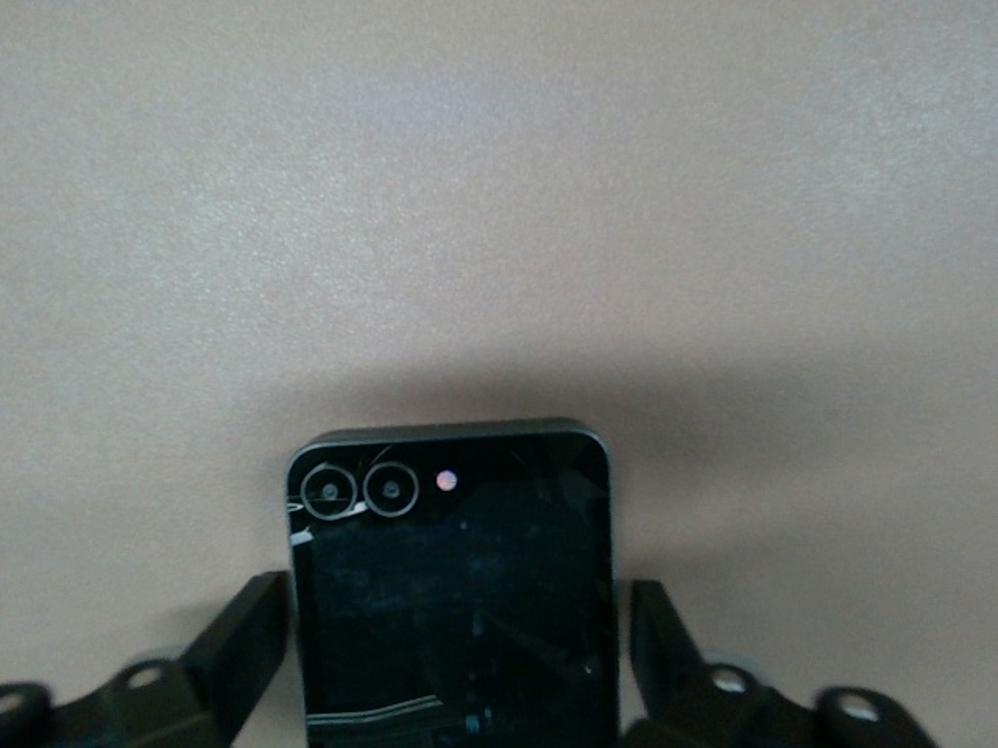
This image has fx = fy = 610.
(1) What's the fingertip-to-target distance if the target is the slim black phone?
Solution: 1.5 inches
